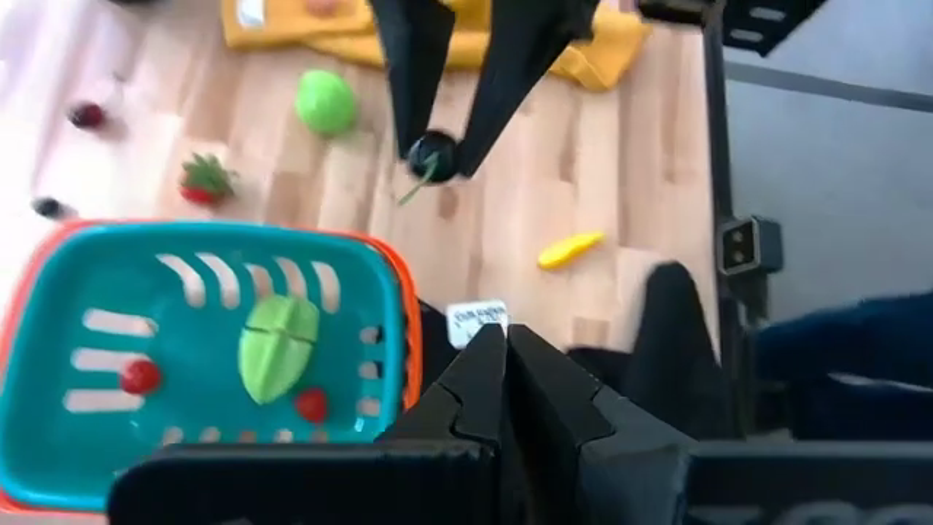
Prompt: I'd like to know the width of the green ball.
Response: Roughly 51 mm

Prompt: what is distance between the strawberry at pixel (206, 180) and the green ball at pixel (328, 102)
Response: Roughly 116 mm

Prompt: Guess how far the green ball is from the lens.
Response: Roughly 392 mm

